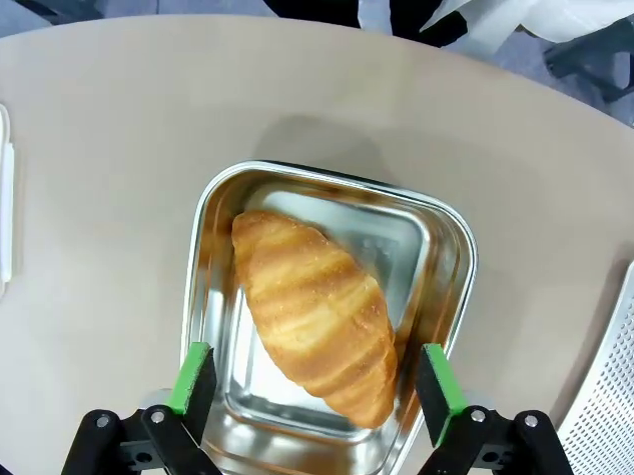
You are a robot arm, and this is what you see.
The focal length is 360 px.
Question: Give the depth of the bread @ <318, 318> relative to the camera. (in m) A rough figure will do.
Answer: About 0.17 meters.

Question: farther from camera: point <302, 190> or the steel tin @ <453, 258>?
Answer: Point <302, 190>.

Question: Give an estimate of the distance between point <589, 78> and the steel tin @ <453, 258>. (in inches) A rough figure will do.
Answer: About 49 inches.

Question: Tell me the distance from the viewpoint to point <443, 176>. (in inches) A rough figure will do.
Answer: About 8 inches.

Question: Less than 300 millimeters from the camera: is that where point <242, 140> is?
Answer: Yes.

